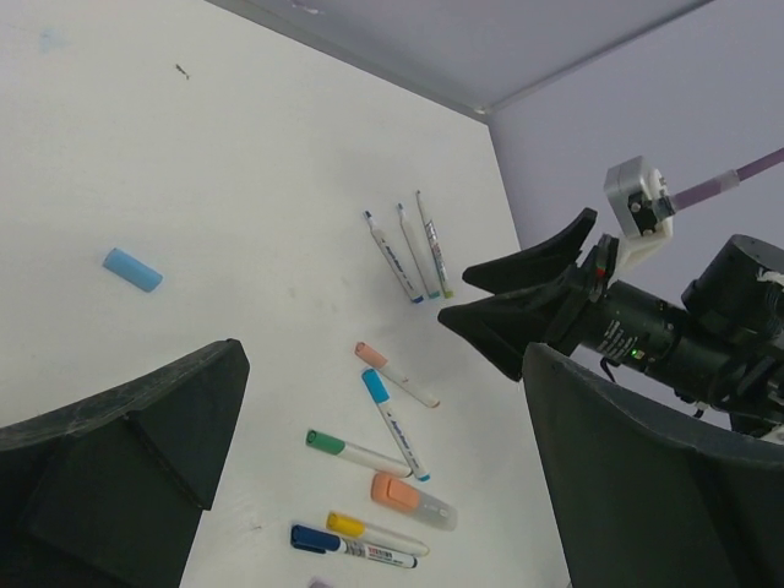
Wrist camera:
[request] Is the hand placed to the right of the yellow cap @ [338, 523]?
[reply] Yes
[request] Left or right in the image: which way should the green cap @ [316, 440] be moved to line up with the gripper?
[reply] right
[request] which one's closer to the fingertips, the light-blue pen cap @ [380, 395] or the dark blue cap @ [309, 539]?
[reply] dark blue cap
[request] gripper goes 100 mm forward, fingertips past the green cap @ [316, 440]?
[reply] Yes
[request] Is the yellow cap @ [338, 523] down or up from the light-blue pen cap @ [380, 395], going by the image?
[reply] down
